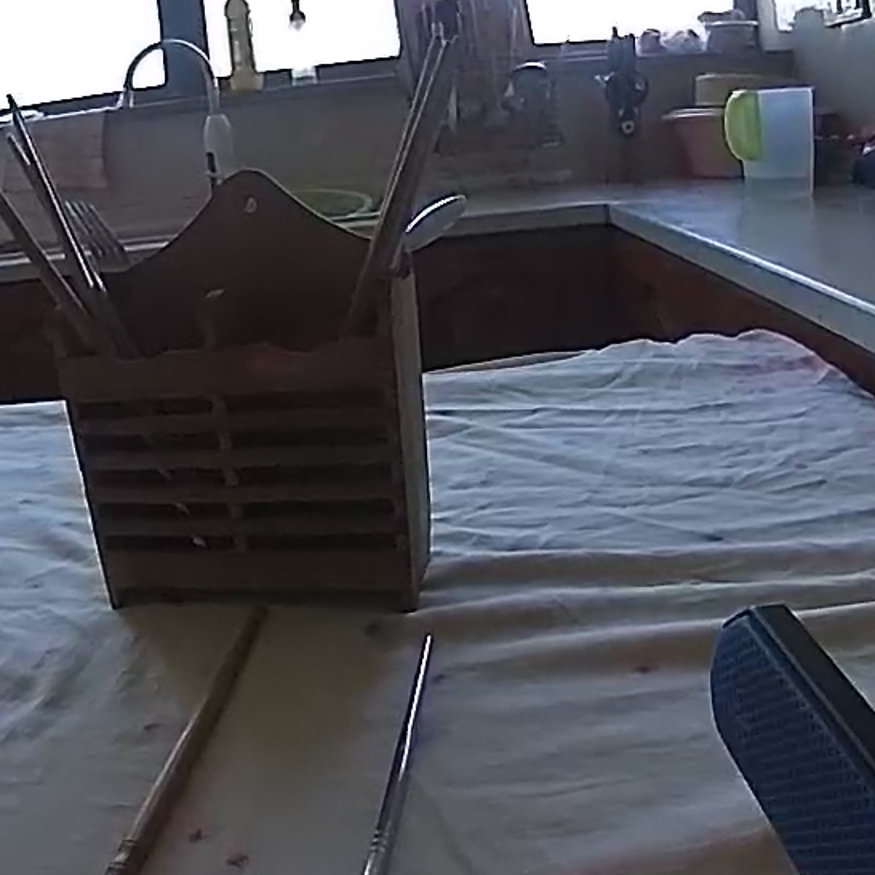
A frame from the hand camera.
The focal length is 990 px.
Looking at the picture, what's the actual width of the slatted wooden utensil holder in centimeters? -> 15.2 centimeters
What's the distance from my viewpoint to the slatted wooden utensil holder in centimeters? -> 40.9 centimeters
